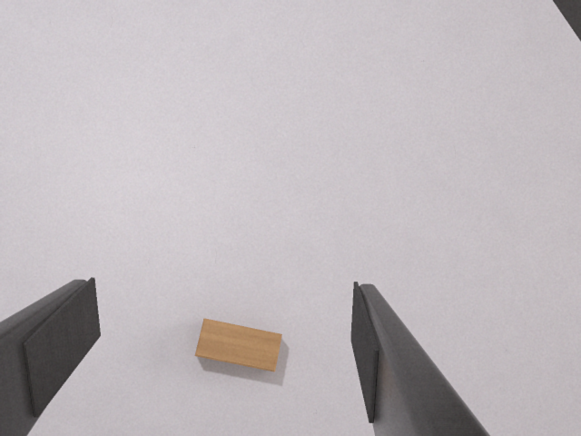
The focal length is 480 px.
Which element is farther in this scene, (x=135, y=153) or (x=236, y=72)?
(x=236, y=72)

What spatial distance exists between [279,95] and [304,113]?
0.101 feet

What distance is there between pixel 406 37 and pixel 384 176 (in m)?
0.16

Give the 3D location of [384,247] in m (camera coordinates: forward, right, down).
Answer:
(0.445, 0.087, 0.027)

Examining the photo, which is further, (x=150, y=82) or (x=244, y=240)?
(x=150, y=82)

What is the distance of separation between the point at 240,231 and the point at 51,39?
26.2cm

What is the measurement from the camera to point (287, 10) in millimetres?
504

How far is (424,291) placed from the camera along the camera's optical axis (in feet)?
1.44

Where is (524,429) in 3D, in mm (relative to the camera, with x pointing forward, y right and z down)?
(414, 202, 182)

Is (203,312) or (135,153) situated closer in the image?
(203,312)

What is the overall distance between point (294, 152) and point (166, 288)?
0.17 metres

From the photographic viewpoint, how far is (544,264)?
45.9 cm

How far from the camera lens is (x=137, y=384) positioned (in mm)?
386

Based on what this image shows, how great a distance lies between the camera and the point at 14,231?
1.338 ft

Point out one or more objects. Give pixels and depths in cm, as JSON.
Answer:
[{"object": "block", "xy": [239, 344], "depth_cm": 38.3}]

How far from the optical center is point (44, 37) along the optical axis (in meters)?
0.46

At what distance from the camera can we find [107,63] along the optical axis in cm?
46.2

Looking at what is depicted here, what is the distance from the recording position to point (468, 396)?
41.6 cm
